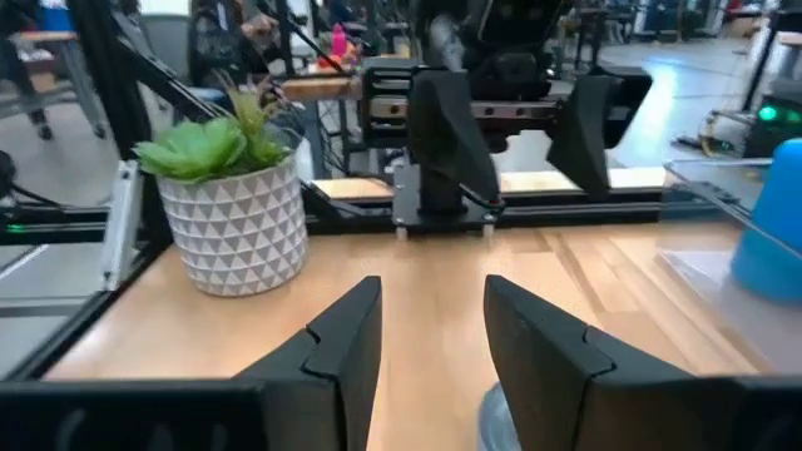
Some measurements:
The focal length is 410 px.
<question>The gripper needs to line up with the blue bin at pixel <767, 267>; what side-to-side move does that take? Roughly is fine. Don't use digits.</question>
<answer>Right: two hundred sixty-two millimetres.</answer>
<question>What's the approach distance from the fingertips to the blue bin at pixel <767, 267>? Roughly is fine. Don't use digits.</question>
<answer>One hundred seventy-two millimetres.</answer>
